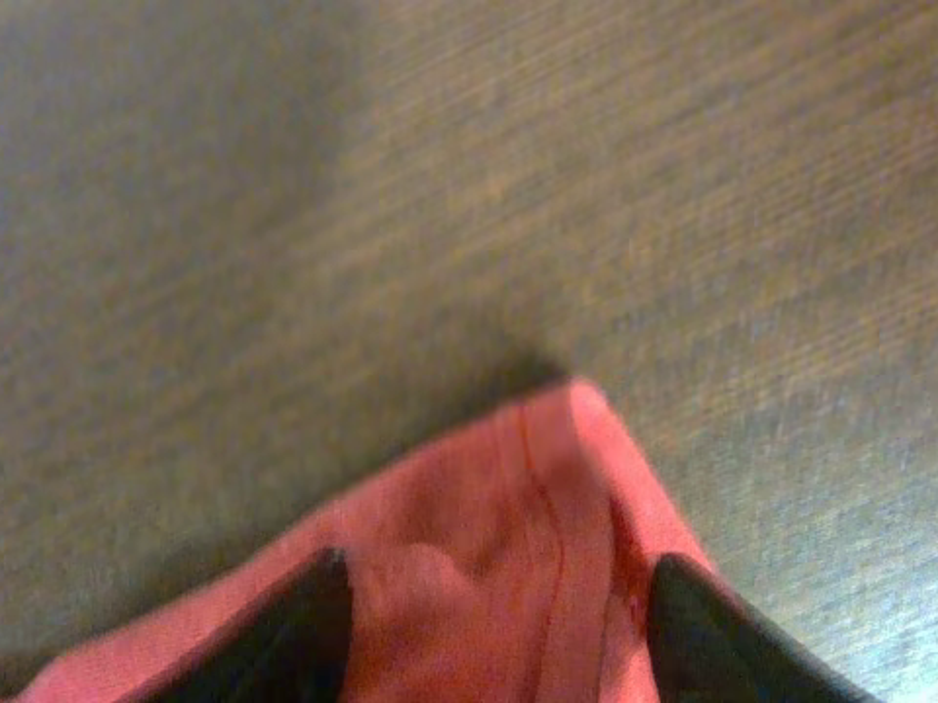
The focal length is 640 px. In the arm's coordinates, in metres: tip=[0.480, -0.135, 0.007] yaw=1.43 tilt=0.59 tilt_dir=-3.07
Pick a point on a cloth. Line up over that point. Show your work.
Cloth: pixel (507, 536)
Where the gripper would land: (509, 563)
Gap right in the image ≈ -0.001 m
Gap up in the image ≈ 0.005 m
Image right, in the arm's axes = (cos(yaw), sin(yaw)) = (cos(1.43), sin(1.43)) = (0.140, 0.990)
Image up, in the arm's axes = (-sin(yaw), cos(yaw)) = (-0.990, 0.140)
Move = gap right × image right + gap up × image up = -0.001 × (0.140, 0.990) + 0.005 × (-0.990, 0.140) = (-0.005, 0.000) m
Goal = tip + move = (0.480, -0.135) + (-0.005, 0.000) = (0.475, -0.135) m
Distance to move = √((-0.005)² + 0.000²) = 0.005 m
Lined up to begin with (within 0.02 m)? 0.005 < 0.02, so yes
